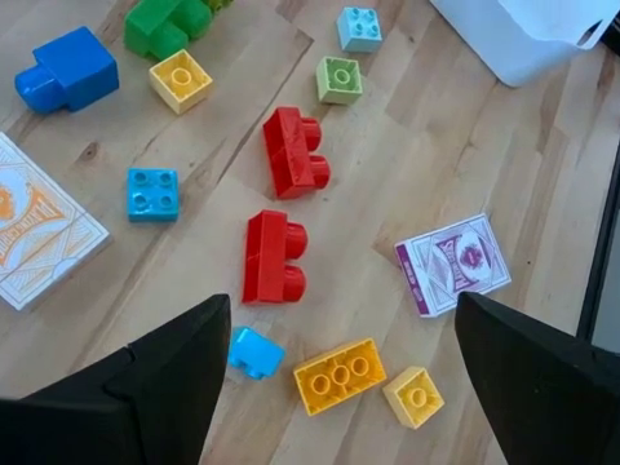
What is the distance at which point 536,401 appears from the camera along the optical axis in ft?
0.246

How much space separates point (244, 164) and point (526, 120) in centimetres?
31.8

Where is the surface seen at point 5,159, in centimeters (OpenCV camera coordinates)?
(-18.5, -4.4, 25.2)

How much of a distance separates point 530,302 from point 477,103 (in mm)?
206

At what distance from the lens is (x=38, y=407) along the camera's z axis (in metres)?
0.041

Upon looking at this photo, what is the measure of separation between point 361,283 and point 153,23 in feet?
0.807

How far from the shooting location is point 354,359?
29.8 centimetres

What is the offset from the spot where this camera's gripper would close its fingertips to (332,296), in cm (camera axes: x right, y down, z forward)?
(0.8, 3.0, 21.7)

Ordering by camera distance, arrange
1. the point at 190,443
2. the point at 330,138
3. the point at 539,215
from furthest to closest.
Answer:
the point at 539,215, the point at 330,138, the point at 190,443

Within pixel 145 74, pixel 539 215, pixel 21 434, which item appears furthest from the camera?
pixel 539 215

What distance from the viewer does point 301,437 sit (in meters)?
0.293

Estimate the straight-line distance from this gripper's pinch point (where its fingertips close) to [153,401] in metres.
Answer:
0.057

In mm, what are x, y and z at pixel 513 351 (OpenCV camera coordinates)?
(40, 23, 81)

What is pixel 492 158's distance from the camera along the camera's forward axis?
42.1cm

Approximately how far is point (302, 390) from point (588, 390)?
239 millimetres

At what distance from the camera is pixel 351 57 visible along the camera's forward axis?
0.389 m

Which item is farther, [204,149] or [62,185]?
[204,149]

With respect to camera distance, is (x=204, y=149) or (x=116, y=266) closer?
(x=116, y=266)

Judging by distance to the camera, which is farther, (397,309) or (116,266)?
(397,309)

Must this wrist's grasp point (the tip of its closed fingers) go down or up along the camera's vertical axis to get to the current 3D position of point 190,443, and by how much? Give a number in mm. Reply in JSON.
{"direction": "down", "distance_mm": 21}

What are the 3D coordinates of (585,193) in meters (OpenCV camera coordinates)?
(0.304, -0.043, 0.459)

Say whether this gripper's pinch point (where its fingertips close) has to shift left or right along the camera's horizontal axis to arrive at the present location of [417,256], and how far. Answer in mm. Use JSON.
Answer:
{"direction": "right", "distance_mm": 78}

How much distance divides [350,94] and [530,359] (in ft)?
1.014

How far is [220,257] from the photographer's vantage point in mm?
303

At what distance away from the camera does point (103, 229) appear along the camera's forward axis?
0.262 metres

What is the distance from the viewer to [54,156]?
0.279m

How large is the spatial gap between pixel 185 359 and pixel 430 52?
43.0 cm
